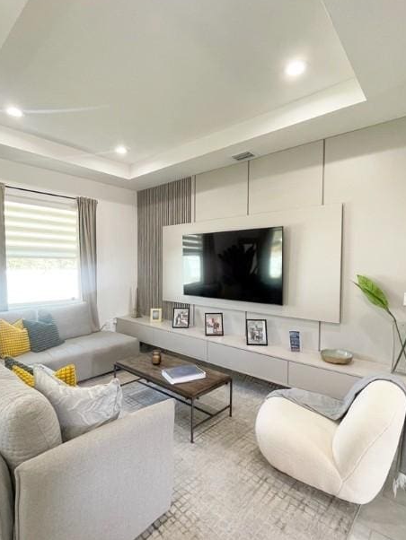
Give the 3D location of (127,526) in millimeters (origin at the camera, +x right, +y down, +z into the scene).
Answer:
(-365, 1231, 1312)

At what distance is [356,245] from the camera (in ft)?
8.98

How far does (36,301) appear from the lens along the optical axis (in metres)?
3.69

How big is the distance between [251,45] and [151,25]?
2.16 ft

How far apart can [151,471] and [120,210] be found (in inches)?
156

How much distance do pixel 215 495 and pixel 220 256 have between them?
2498 millimetres

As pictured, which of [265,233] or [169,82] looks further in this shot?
[265,233]

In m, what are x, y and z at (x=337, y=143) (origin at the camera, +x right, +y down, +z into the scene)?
(1.32, -1.25, 2.83)

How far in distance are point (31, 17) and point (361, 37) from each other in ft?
6.20

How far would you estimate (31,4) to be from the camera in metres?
1.57

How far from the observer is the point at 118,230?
4617 millimetres

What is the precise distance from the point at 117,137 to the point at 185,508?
3.48m

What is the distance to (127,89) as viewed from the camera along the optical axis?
7.82 ft

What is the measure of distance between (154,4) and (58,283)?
338 centimetres

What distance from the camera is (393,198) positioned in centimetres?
255

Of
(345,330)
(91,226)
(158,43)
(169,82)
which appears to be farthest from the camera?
(91,226)

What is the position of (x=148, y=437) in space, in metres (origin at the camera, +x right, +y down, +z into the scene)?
(-0.27, 0.84, 1.38)

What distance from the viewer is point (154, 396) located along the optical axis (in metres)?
2.98

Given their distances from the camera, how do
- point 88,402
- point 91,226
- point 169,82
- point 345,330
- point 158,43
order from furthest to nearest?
point 91,226
point 345,330
point 169,82
point 158,43
point 88,402

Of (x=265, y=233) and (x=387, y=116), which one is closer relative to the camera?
(x=387, y=116)

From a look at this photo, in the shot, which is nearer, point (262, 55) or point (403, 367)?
point (262, 55)

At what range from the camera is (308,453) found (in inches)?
67.2

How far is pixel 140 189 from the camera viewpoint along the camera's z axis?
4.74 m
